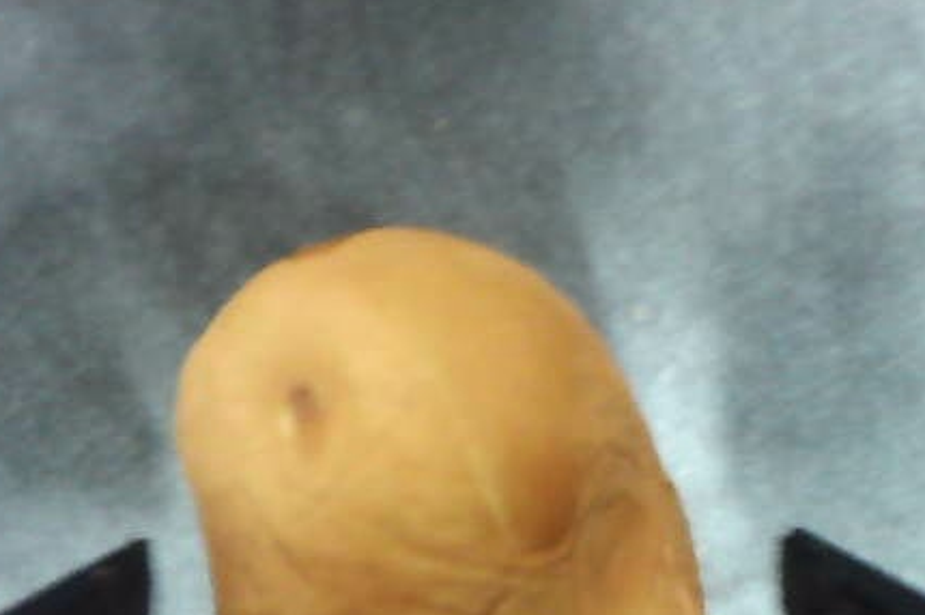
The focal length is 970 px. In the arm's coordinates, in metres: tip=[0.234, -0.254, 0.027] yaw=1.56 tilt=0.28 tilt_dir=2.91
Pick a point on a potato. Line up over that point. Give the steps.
Potato: at (454, 562)
Spot straight below the gripper: (467, 566)
Gap right in the image ≈ -0.003 m
Gap up in the image ≈ 0.010 m
Image right, in the arm's axes = (cos(yaw), sin(yaw)) = (cos(1.56), sin(1.56)) = (0.011, 1.000)
Image up, in the arm's axes = (-sin(yaw), cos(yaw)) = (-1.000, 0.011)
Move = gap right * image right + gap up * image up = -0.003 * (0.011, 1.000) + 0.010 * (-1.000, 0.011) = (-0.010, -0.003) m
Target = tip + move = (0.234, -0.254) + (-0.010, -0.003) = (0.224, -0.257) m
Distance to move = sqrt((-0.010)^2 + (-0.003)^2) = 0.010 m
Already lined up (within 0.02 m)? 0.010 < 0.02, so yes
